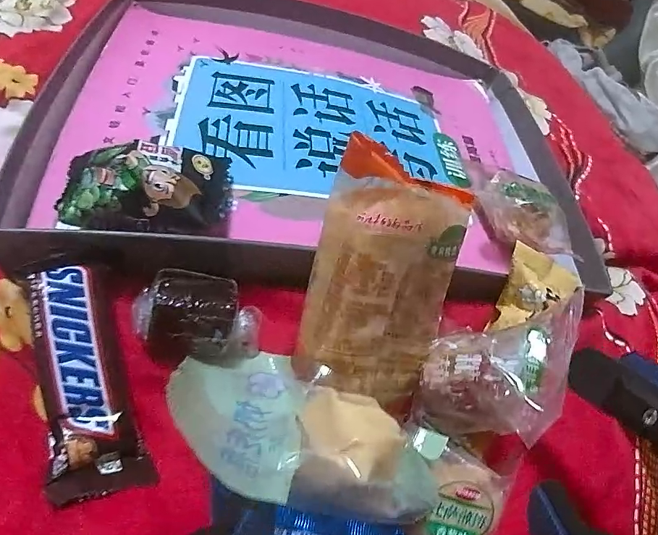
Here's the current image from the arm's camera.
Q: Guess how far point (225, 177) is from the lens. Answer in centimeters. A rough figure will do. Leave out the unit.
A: 18
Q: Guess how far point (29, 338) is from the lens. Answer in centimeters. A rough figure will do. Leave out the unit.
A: 13
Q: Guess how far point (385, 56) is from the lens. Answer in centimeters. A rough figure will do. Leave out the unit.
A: 32
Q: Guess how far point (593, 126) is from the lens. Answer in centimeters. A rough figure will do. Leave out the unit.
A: 44
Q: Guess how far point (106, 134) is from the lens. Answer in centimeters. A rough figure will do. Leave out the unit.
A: 20
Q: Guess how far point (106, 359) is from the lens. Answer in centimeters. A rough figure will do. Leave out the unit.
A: 13
